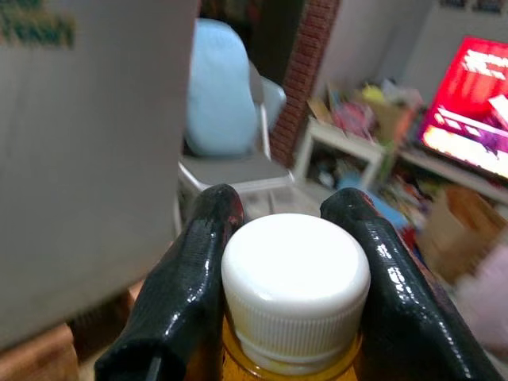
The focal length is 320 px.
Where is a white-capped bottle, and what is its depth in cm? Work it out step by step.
Location: (295, 286)
Edge pixels: (225, 294), (367, 294)
Size in pixels = 367 - 225 = 142 px
Actual size ~ 2.6 cm
Distance from the camera = focal length * actual size / size in pixels = 320 * 2.6 / 142 = 5.9 cm
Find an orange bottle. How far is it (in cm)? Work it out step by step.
Location: (295, 333)
Edge pixels: (224, 296), (365, 299)
Size in pixels = sqrt((365 - 224)**2 + (299 - 296)**2) = 141 px
Actual size ~ 2.6 cm
Distance from the camera = focal length * actual size / size in pixels = 320 * 2.6 / 141 = 5.9 cm
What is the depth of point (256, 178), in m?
1.051
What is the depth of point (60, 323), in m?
0.716
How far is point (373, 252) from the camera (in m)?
0.066
